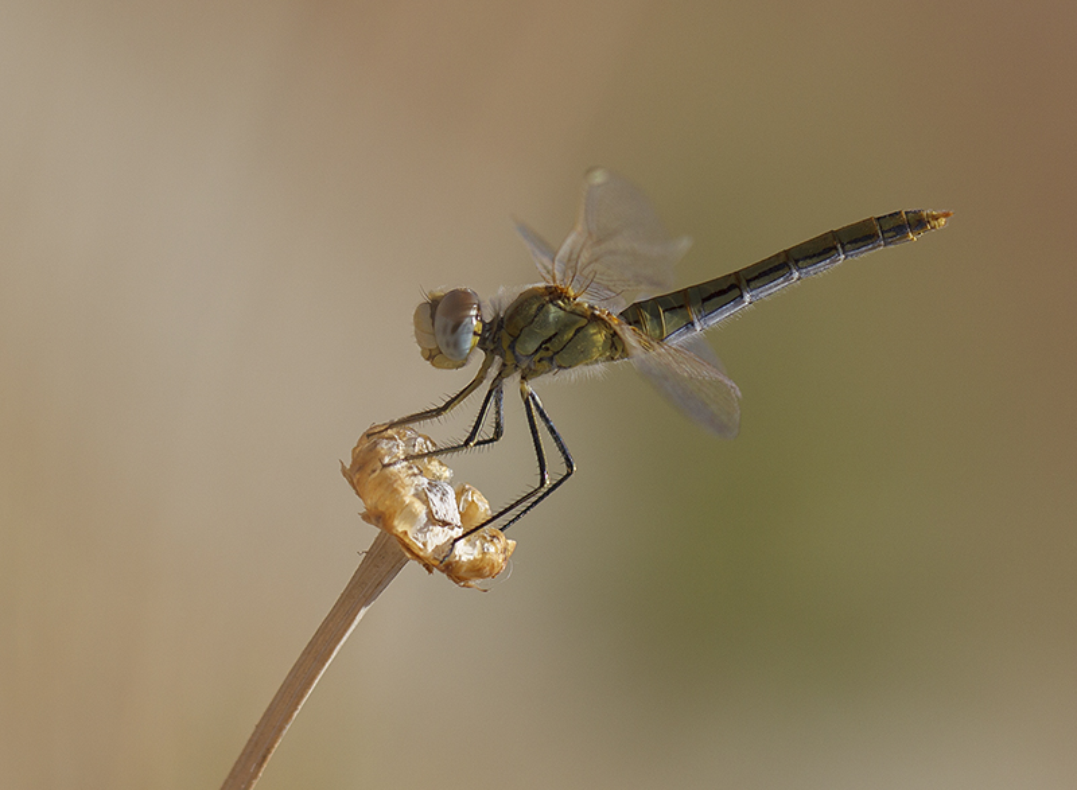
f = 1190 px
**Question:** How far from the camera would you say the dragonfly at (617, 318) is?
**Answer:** approx. 6.2 cm

